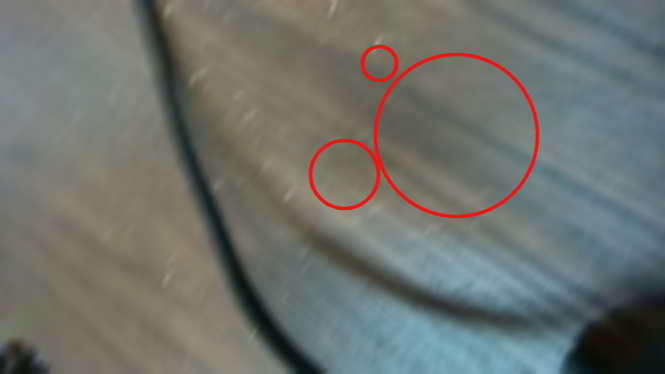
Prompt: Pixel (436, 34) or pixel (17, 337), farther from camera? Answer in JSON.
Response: {"value": "pixel (17, 337)"}

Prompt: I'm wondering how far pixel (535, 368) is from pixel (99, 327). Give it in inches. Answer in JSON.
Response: {"value_in": 6.2}

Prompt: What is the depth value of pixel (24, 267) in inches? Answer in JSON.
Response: {"value_in": 8.9}

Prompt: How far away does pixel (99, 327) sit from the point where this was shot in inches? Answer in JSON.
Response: {"value_in": 7.8}

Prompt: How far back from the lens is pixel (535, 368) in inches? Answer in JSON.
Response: {"value_in": 4.1}

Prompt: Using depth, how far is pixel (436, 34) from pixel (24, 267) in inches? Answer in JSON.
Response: {"value_in": 8.1}

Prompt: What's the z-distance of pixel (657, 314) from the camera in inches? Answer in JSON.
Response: {"value_in": 3.5}

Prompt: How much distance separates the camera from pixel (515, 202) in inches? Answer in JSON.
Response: {"value_in": 3.9}

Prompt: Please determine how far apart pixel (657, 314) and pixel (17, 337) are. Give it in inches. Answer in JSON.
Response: {"value_in": 10.2}

